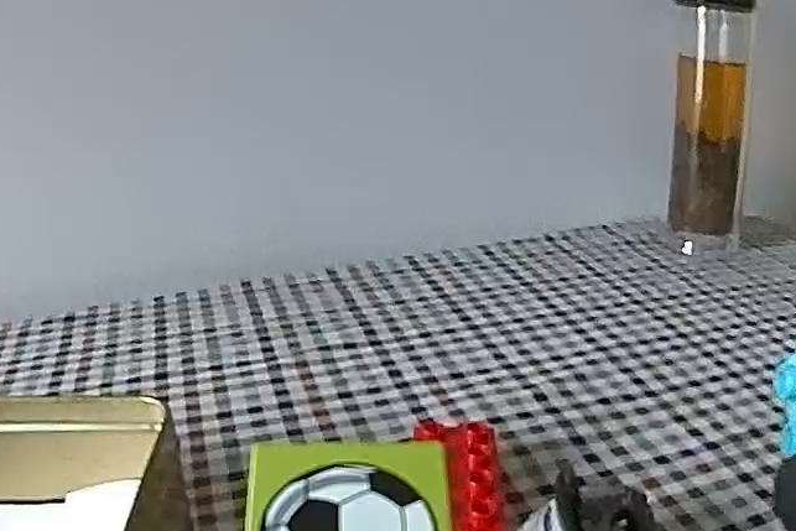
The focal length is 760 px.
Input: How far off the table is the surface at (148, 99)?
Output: 12.2 centimeters
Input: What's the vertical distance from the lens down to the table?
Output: 17.0 centimeters
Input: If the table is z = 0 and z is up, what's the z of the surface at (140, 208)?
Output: 5.5 centimeters
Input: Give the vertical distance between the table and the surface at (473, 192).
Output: 3.9 centimeters
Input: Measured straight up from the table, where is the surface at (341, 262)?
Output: 0.0 centimeters
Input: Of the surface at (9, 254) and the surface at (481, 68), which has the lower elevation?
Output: The surface at (9, 254)
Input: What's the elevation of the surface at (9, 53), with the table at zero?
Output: 16.3 centimeters
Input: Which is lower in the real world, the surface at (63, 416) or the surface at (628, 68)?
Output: The surface at (63, 416)
